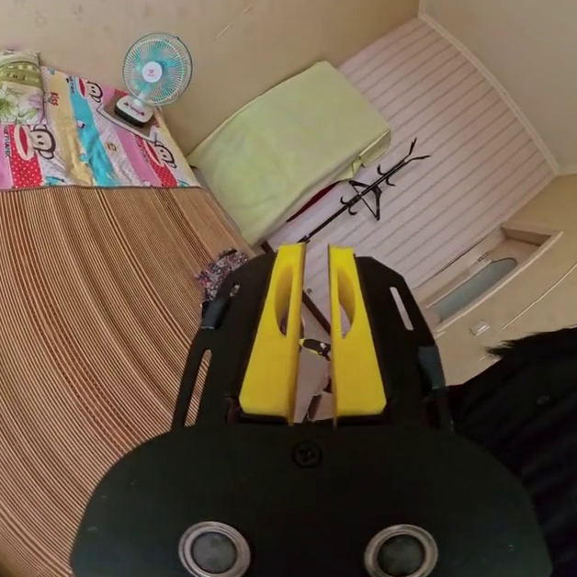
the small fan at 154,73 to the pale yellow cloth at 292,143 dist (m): 1.49
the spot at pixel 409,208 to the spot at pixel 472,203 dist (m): 0.77
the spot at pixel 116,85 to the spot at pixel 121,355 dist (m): 1.75
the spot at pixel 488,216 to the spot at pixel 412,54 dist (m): 2.17
